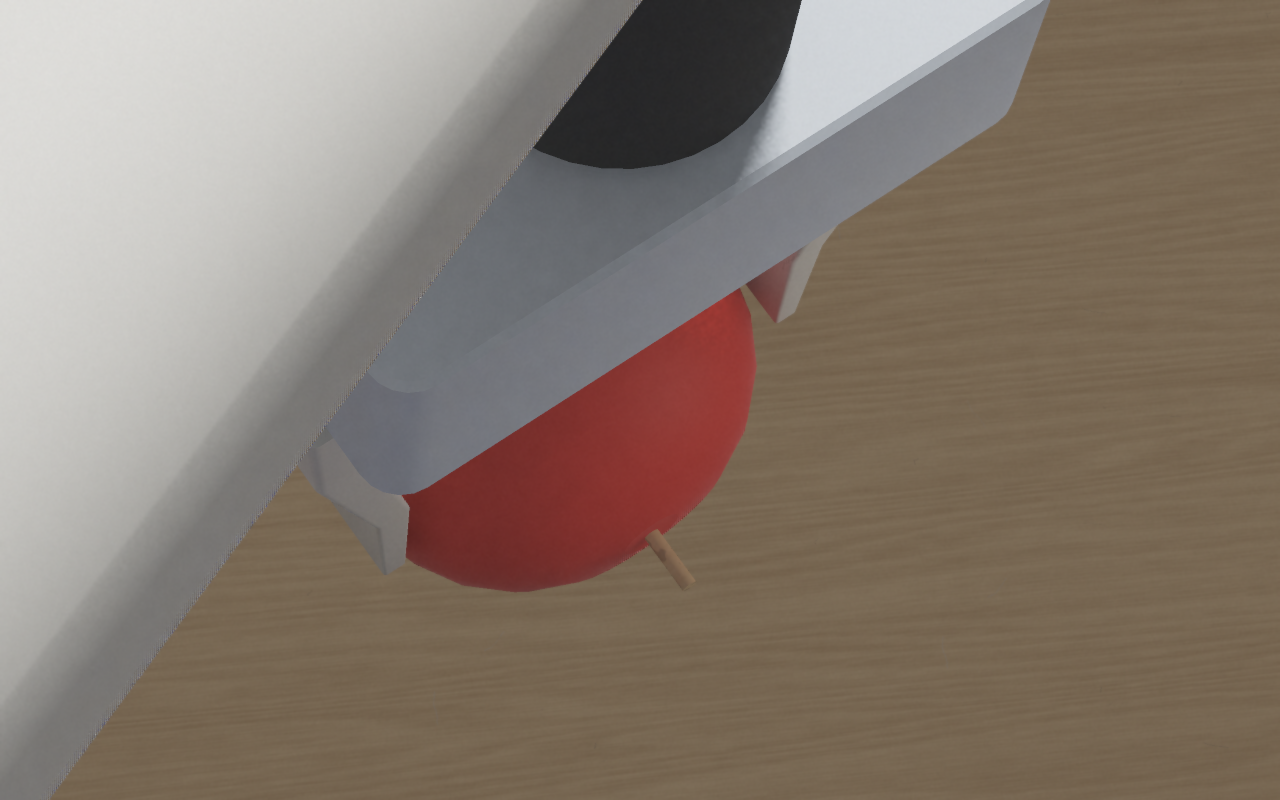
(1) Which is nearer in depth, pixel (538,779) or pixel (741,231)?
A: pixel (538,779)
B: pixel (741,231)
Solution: B: pixel (741,231)
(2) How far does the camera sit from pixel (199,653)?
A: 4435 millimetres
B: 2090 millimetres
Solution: B: 2090 millimetres
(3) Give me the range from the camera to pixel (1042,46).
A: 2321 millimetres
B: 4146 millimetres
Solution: A: 2321 millimetres
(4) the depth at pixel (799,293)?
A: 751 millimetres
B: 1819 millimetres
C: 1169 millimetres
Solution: A: 751 millimetres
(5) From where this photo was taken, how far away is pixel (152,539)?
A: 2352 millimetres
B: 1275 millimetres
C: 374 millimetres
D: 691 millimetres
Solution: C: 374 millimetres
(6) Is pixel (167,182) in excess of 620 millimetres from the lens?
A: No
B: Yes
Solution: A: No
